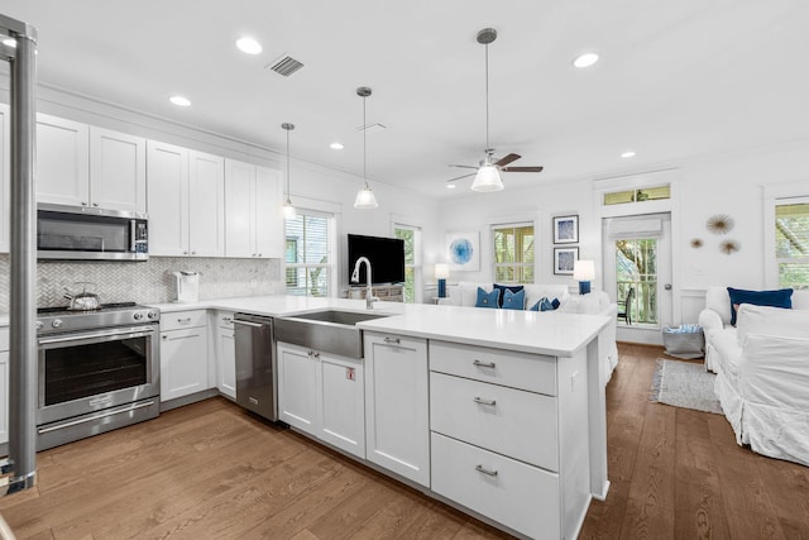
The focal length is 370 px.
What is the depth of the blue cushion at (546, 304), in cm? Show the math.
Edge pixels: (532, 306), (559, 306)
Physical size: about 32.4 cm
Size in pixels = 559 - 532 = 27 px
Distance from the camera = focal length * physical size / size in pixels = 370 * 32.4 / 27 = 444.0 cm
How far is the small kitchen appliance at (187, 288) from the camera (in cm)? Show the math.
Edge pixels: (185, 271), (185, 303)
Physical size: about 30.9 cm
Size in pixels = 303 - 271 = 32 px
Distance from the camera = focal length * physical size / size in pixels = 370 * 30.9 / 32 = 357.3 cm
